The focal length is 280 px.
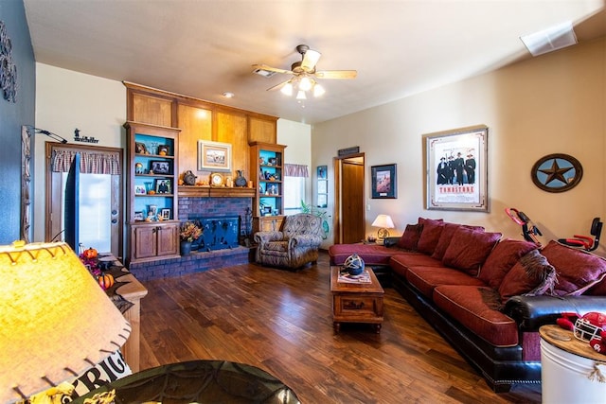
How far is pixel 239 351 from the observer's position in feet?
7.80

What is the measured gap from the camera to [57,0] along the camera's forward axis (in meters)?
2.59

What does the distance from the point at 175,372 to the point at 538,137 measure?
4.59 m

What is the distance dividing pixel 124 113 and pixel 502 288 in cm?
557

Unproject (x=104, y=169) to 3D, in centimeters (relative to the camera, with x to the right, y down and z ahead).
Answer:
(-314, -51, 441)

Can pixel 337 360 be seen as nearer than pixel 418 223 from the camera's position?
Yes

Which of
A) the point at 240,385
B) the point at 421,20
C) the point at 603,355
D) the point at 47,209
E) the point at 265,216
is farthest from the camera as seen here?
the point at 265,216

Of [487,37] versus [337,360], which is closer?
[337,360]

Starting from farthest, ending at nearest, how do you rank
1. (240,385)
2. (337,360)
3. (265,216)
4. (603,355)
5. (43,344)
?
(265,216) → (337,360) → (603,355) → (240,385) → (43,344)

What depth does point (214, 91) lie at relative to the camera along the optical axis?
4.85 metres

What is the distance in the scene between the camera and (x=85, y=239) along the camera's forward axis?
4262mm

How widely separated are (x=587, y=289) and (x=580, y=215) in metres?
1.80

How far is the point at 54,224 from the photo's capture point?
13.2 feet

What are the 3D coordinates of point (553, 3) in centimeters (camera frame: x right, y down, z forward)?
(234, -186, 261)

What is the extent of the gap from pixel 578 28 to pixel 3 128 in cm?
516

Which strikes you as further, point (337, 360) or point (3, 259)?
point (337, 360)

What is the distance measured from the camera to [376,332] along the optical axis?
2.71 meters

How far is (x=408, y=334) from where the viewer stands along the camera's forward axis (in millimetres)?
2680

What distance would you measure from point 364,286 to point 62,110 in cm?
484

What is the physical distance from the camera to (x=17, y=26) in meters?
2.30

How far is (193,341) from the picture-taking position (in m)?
2.54

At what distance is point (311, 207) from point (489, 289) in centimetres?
479

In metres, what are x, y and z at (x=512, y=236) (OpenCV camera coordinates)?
(2.89, 0.47, 3.83)
